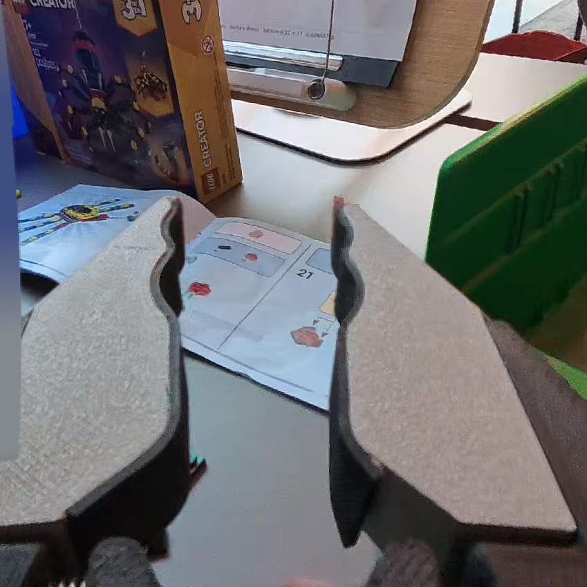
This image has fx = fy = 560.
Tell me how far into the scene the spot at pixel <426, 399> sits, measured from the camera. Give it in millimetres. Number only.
81
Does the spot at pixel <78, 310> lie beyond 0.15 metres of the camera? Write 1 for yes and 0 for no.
0
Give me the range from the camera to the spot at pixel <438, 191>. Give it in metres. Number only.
0.173
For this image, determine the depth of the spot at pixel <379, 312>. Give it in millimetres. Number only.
97
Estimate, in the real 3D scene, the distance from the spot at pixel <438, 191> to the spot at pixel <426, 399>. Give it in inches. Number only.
4.2
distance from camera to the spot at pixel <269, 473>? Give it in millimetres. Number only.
210
